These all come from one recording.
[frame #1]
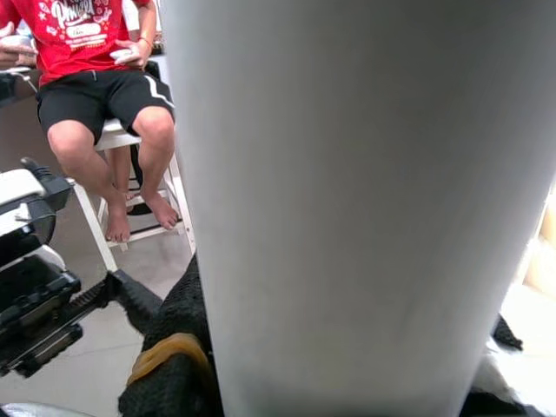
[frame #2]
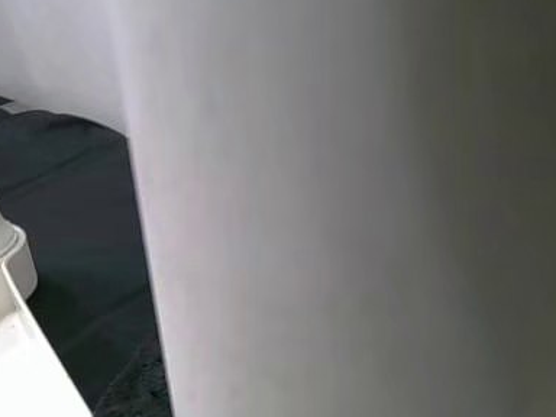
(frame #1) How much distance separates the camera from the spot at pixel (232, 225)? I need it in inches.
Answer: 2
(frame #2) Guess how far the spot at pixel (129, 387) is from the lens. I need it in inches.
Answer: 3
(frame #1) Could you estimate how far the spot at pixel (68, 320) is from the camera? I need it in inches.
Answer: 7
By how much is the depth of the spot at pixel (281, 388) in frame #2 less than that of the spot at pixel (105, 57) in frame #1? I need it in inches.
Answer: 37
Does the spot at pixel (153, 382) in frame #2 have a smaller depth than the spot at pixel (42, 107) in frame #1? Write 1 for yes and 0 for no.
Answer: 1
